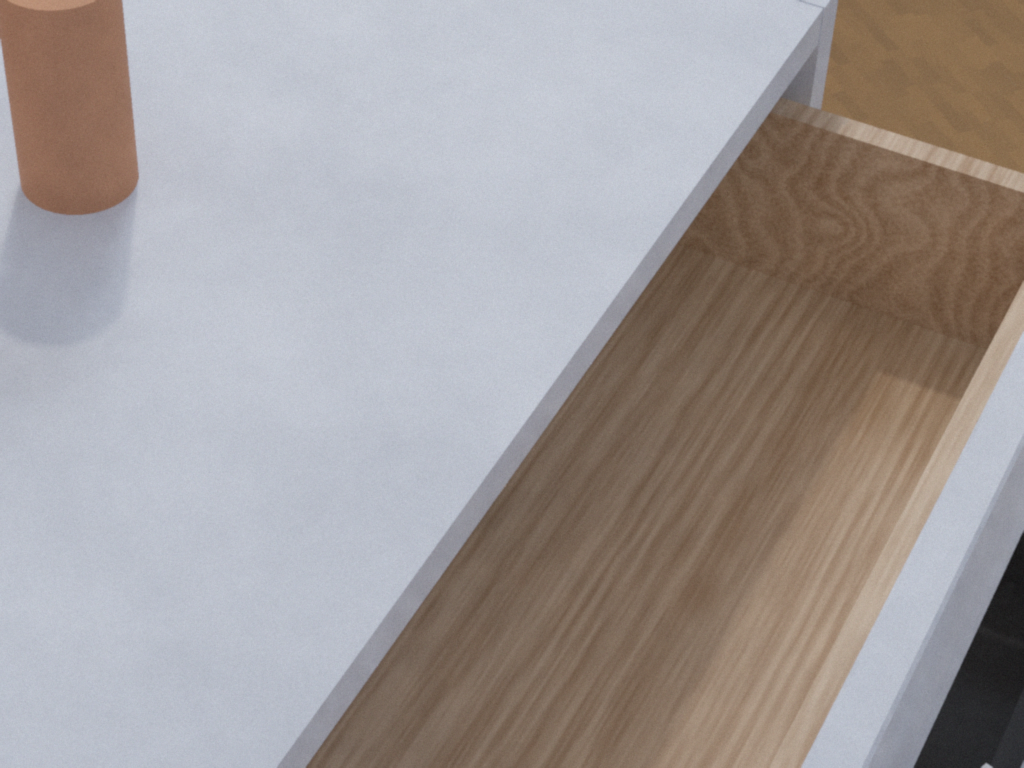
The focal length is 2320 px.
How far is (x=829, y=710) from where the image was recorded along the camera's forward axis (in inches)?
19.55

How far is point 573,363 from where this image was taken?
53.7 cm

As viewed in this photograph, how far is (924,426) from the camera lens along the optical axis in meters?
0.65

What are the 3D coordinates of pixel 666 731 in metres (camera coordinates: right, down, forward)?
(0.038, 0.085, 0.564)

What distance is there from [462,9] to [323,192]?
8.8 centimetres

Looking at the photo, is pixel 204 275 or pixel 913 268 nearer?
pixel 204 275

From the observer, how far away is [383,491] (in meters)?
0.50

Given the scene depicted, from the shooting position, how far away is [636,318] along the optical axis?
673 mm

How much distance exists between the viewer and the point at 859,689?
0.48m

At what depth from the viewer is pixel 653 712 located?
568mm

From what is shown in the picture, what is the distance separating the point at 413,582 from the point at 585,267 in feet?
0.35

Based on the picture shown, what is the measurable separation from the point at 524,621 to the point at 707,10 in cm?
17.9

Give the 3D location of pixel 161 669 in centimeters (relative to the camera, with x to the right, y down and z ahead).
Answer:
(-7.0, 5.7, 46.3)

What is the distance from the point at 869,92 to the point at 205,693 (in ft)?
7.95

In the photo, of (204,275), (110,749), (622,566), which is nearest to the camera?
(110,749)

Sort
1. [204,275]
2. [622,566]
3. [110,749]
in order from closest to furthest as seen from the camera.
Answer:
[110,749]
[204,275]
[622,566]

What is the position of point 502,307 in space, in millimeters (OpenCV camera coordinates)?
(-2, -18, 546)

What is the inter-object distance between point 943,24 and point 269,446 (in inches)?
98.97

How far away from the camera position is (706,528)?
0.61 m

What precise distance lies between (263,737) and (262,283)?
135mm

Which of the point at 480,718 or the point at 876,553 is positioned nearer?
the point at 480,718

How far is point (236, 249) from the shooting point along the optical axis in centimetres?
55.8

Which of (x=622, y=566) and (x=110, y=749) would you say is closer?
(x=110, y=749)
